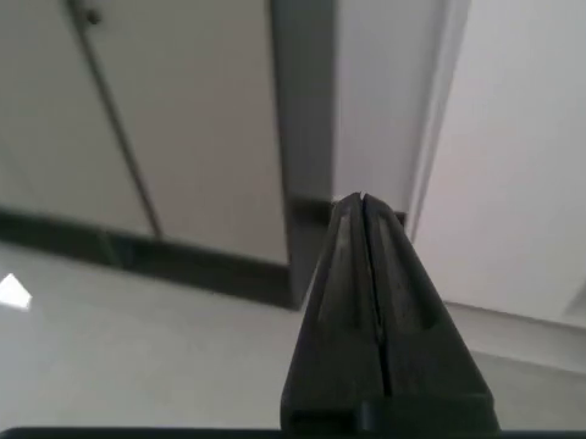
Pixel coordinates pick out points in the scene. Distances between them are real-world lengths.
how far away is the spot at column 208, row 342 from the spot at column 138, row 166 ~31.3 centimeters
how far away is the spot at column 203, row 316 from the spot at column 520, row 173 ~55.3 centimeters
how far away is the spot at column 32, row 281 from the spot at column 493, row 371 ~85.0 centimeters
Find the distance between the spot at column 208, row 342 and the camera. It's about 68.4 centimeters away.
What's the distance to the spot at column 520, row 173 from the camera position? 41.4 centimeters or so.
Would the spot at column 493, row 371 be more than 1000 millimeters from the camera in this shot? no
